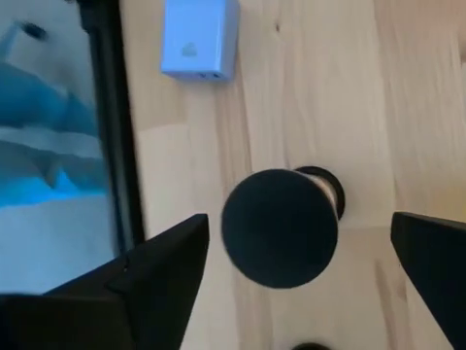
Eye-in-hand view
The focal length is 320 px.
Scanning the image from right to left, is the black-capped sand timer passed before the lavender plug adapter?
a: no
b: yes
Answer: b
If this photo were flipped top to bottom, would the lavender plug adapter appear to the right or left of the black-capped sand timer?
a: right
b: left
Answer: b
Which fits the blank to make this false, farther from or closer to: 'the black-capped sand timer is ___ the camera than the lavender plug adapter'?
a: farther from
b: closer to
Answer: a
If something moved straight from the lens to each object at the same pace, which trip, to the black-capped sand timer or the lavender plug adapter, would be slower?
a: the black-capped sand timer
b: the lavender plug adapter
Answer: b
